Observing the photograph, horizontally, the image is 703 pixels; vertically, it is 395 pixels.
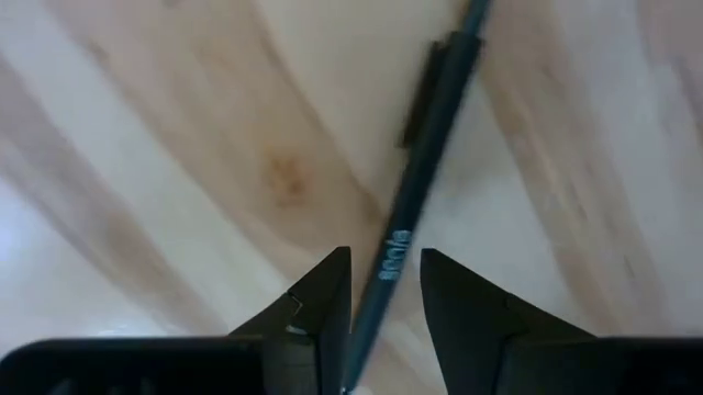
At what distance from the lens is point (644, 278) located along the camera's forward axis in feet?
0.452

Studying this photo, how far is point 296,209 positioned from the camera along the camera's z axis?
0.111 metres

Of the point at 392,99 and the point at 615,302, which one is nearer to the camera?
the point at 392,99

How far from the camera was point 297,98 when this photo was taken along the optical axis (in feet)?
0.324

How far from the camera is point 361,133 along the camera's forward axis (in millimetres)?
104

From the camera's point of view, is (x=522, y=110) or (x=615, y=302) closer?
(x=522, y=110)

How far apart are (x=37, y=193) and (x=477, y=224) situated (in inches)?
5.29

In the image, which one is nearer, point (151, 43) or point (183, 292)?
point (151, 43)

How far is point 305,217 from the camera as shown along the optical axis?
113 millimetres

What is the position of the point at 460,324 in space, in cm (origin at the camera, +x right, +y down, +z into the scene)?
(2.2, 2.6, 7.5)

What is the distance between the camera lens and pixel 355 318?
0.127m

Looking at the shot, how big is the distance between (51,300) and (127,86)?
0.077 metres

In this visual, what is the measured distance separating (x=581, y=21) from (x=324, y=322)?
10.6 cm

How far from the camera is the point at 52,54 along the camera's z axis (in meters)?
0.088

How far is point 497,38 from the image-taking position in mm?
98

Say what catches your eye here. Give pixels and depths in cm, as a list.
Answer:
- blurred dark pen [412, 214]: 11.2 cm

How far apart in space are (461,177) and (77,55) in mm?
111

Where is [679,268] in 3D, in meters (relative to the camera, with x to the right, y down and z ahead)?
(0.127, 0.026, 0.138)
